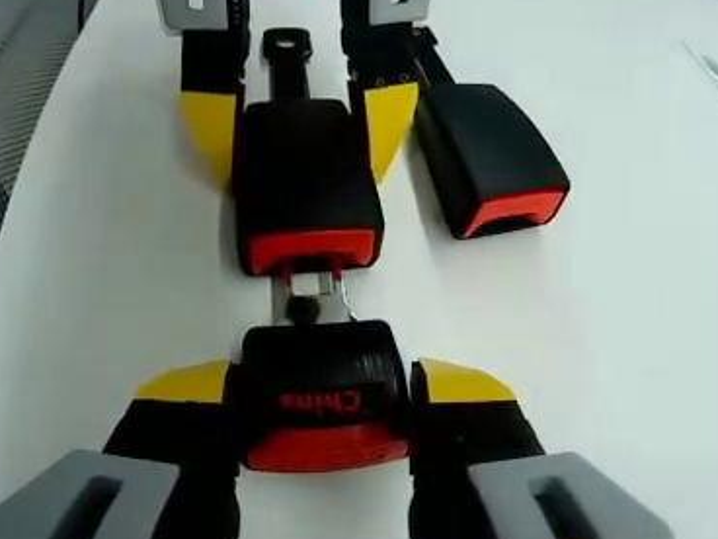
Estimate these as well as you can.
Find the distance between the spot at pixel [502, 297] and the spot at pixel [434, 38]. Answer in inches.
Around 5.9 in

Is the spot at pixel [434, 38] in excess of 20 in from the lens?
No

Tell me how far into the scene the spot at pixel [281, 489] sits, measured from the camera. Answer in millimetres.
Around 120 mm

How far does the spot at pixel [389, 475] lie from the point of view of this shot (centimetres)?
Around 12.7 cm

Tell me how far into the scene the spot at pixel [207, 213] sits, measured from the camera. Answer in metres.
Around 0.158 m

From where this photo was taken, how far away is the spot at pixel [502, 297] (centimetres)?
Around 16.1 cm

